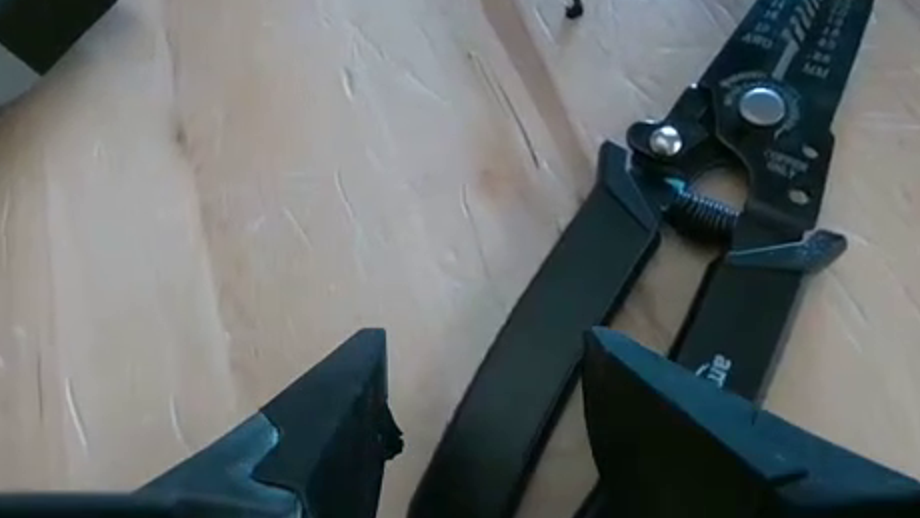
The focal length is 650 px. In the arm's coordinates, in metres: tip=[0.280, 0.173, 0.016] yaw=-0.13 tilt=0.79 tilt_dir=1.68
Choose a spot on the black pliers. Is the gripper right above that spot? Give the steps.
Black pliers: pixel (751, 119)
Where the gripper would land: (504, 377)
Offset right in the image ≈ 0.055 m
Offset up in the image ≈ 0.053 m
Image right, in the arm's axes = (cos(yaw), sin(yaw)) = (cos(-0.13), sin(-0.13)) = (0.992, -0.130)
Image up, in the arm's axes = (-sin(yaw), cos(yaw)) = (0.130, 0.992)
Move = offset right × image right + offset up × image up = 0.055 × (0.992, -0.130) + 0.053 × (0.130, 0.992) = (0.061, 0.045) m
New position = tip + move = (0.280, 0.173) + (0.061, 0.045) = (0.341, 0.218) m
Distance to move = √(0.061² + 0.045²) = 0.076 m
Lined up (within 0.02 m)? 0.076 ≥ 0.02, so no
